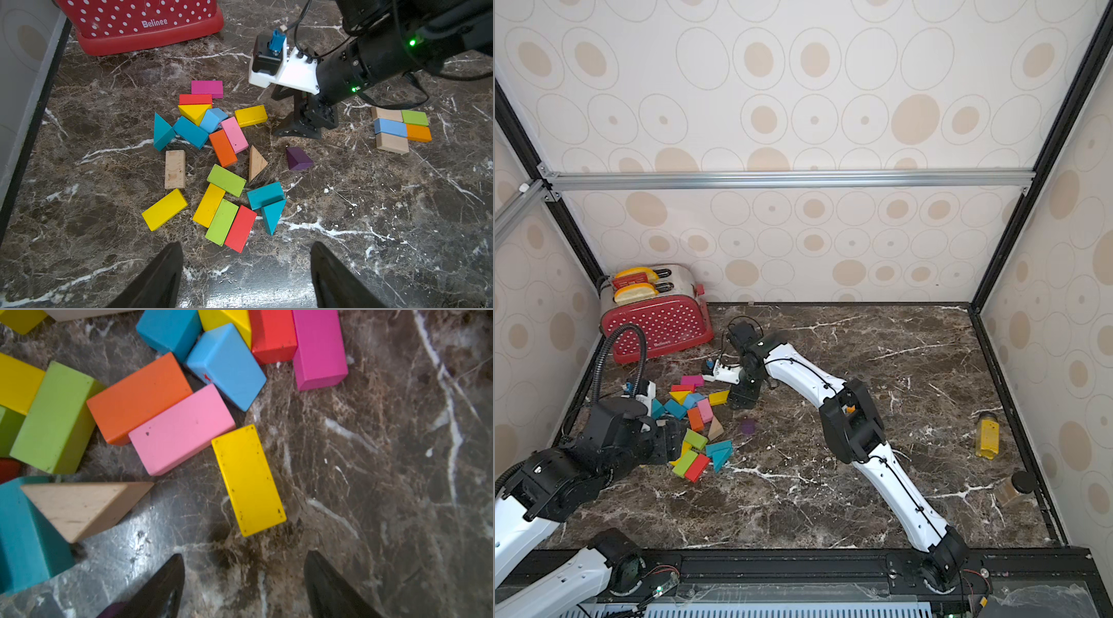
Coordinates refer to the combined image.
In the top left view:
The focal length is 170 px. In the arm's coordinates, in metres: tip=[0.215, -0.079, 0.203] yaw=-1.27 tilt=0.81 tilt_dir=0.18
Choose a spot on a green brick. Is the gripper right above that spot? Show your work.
Green brick: pixel (221, 222)
Going straight down, the gripper lands at: (230, 230)
Offset right in the picture ≈ -0.014 m
Offset up in the picture ≈ 0.011 m
Picture right, in the arm's axes = (cos(yaw), sin(yaw)) = (cos(-1.27), sin(-1.27)) = (0.296, -0.955)
Picture up, in the arm's axes = (-sin(yaw), cos(yaw)) = (0.955, 0.296)
Move = offset right · picture right + offset up · picture up = -0.014 · (0.296, -0.955) + 0.011 · (0.955, 0.296) = (0.006, 0.017) m
Goal = tip + move = (0.215, -0.079) + (0.006, 0.017) = (0.221, -0.062) m
Distance to move = √(0.006² + 0.017²) = 0.018 m
Lined up (within 0.02 m)? 0.018 < 0.02, so yes
